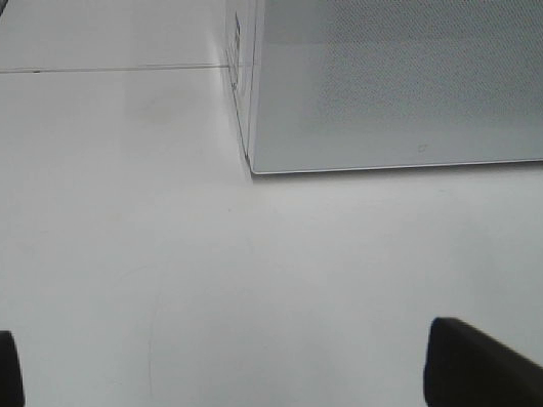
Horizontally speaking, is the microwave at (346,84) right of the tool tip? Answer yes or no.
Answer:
yes
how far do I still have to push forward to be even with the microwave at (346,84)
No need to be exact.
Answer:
38cm or so.
